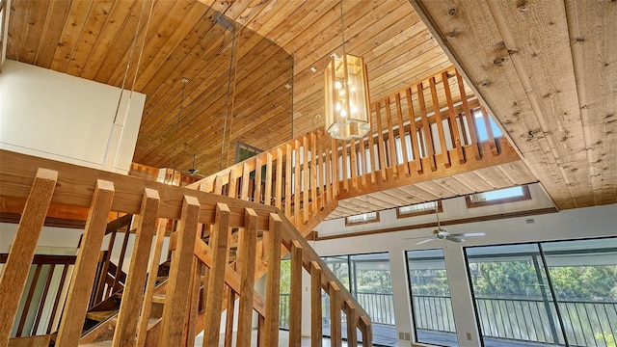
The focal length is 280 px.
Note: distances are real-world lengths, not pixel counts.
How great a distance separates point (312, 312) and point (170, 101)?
15.7ft

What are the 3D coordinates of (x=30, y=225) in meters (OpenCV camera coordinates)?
(-0.90, 0.17, 0.91)

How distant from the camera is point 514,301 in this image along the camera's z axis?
534cm

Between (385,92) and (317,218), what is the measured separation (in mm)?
2755

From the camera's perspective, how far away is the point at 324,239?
8.57 m

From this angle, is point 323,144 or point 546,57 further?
point 323,144

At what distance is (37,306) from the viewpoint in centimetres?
465

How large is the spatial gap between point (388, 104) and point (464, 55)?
8.56 ft

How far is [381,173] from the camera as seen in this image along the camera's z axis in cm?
386

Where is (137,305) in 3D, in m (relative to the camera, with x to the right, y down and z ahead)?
(-0.65, 0.50, 1.06)

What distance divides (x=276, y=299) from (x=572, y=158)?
3.03 metres

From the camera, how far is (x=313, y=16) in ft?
11.8

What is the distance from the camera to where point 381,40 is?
3904 mm

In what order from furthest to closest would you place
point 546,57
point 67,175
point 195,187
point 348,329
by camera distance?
point 195,187 → point 348,329 → point 546,57 → point 67,175

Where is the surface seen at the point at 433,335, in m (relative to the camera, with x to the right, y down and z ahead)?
(2.69, 3.50, 6.07)

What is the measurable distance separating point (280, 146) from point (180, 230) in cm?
255

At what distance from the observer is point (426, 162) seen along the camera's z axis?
351cm

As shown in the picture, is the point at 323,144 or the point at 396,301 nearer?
the point at 323,144

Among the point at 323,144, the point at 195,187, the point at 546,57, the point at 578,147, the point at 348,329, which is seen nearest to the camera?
the point at 546,57

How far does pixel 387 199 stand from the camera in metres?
4.20

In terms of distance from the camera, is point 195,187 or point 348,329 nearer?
point 348,329

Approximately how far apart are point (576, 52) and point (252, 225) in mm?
1862

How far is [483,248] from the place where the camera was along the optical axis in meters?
5.78
